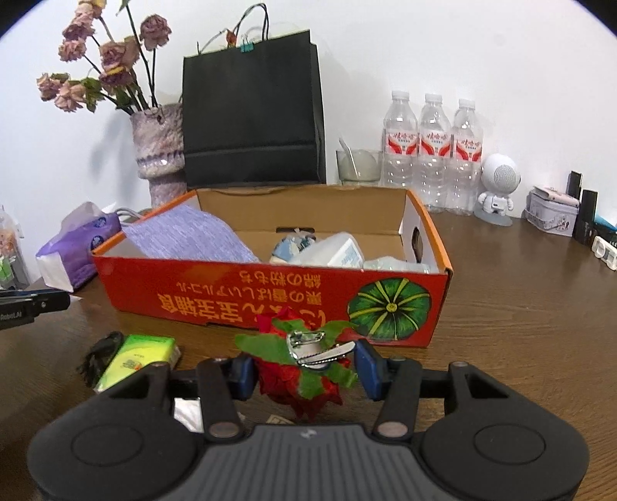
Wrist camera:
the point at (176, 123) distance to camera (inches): 18.7
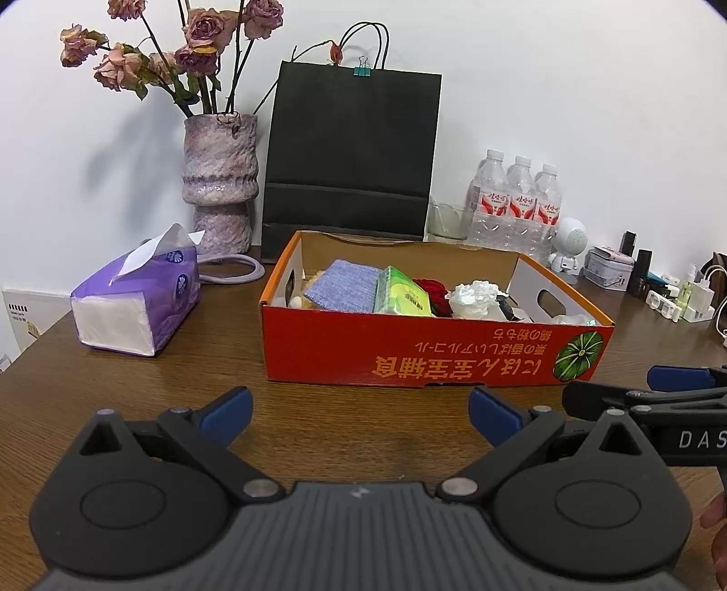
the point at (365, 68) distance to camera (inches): 17.2
